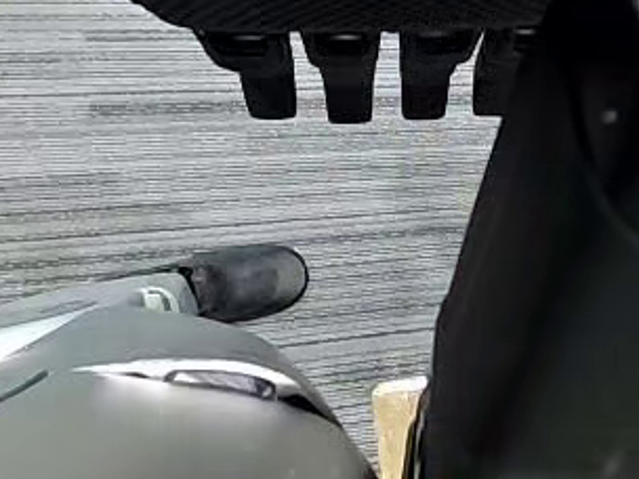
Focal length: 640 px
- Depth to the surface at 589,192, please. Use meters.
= 0.046
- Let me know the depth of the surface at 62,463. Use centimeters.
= 9.6
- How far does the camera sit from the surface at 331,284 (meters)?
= 0.621
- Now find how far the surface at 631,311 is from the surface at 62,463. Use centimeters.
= 8.0
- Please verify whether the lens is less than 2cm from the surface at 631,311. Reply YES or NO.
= NO
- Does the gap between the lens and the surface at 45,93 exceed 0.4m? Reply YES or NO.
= YES
